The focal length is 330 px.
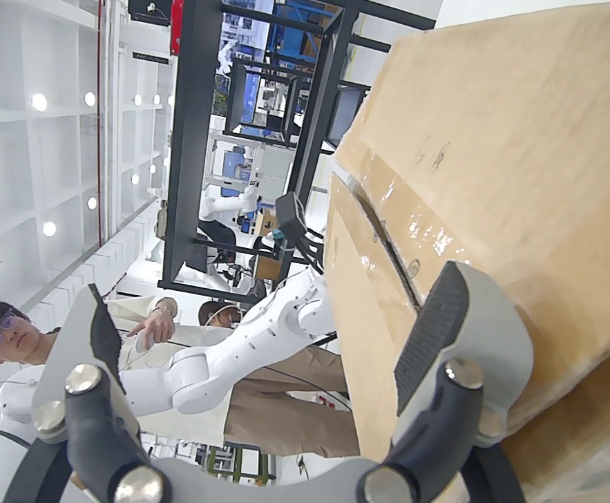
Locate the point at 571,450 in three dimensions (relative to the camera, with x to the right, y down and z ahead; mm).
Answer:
(79, 59, 99)

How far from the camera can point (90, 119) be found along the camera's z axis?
17.731ft

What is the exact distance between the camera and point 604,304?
0.09 m

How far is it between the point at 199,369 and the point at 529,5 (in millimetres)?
728

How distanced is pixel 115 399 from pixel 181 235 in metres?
0.87

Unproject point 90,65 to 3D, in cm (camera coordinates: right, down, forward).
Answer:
(-358.0, -307.8, 521.1)

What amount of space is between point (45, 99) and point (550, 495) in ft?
20.82

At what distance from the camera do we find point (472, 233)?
0.13 m

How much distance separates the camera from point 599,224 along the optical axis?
0.09 metres

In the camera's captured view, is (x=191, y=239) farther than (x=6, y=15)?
No

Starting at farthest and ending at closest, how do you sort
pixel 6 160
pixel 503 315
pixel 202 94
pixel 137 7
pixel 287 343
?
pixel 6 160 → pixel 137 7 → pixel 202 94 → pixel 287 343 → pixel 503 315

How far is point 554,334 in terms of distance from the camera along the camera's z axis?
97 millimetres

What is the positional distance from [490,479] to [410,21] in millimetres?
881

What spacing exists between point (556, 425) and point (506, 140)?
9.8cm

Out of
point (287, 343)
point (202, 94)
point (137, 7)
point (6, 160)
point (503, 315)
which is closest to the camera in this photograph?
point (503, 315)

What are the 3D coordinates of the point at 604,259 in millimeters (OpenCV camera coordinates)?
(78, 3, 89)

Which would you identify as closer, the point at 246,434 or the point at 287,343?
the point at 287,343

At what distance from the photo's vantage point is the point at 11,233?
166.76 inches

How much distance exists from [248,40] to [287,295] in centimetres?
308.9

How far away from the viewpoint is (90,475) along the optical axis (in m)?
0.06

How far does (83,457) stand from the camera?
0.199 ft

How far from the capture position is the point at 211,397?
63.2 centimetres

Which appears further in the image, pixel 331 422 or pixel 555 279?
pixel 331 422
